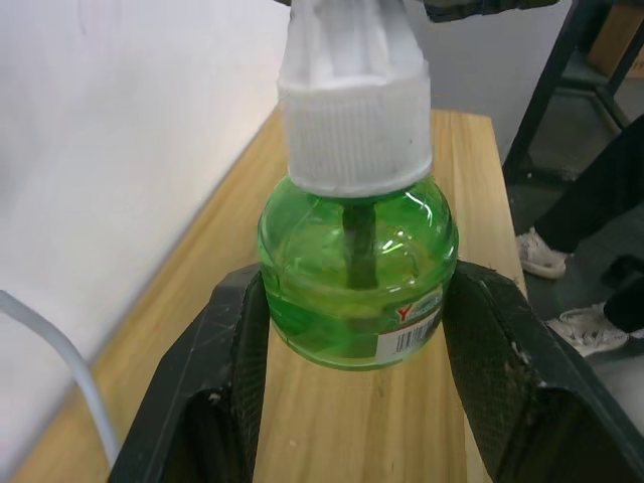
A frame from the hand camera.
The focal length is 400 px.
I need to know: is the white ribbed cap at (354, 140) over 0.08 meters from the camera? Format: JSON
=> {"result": false}
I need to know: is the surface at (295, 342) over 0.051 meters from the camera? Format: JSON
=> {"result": true}
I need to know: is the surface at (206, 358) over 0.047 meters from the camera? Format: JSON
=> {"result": true}
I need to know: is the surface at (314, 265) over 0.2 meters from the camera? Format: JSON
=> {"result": false}
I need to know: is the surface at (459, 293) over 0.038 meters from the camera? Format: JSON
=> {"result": true}
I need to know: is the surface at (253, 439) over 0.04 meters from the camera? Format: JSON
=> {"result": true}
